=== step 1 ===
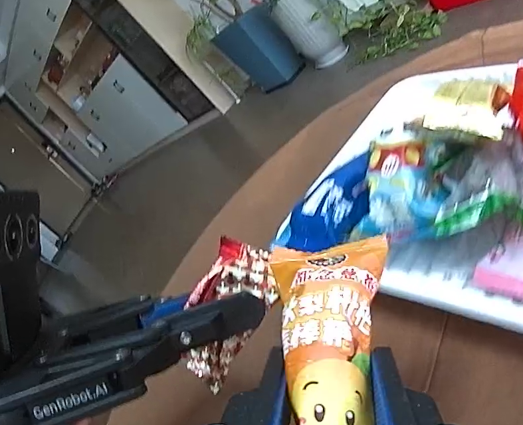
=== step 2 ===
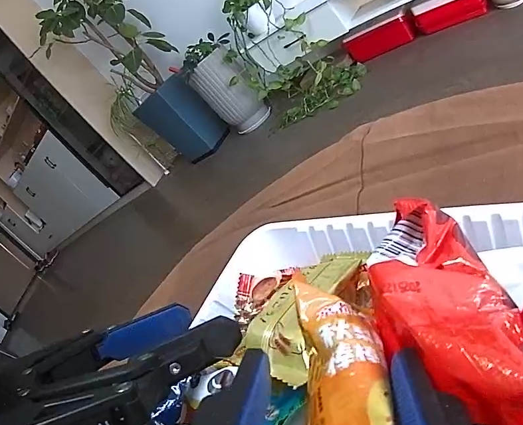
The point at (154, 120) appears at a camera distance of 8 ft.
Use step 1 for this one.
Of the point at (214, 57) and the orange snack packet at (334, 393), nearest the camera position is the orange snack packet at (334, 393).
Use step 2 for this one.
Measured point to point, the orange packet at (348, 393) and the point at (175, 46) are 8 ft apart.
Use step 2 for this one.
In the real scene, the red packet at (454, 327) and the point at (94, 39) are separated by 9 ft, point to point.
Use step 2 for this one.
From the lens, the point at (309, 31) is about 6 ft away.
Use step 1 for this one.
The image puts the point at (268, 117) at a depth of 7 ft.
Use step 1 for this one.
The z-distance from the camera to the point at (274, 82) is 8 ft.
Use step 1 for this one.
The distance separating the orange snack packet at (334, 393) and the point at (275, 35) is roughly 8 ft.
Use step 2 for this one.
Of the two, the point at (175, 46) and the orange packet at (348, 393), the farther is the point at (175, 46).
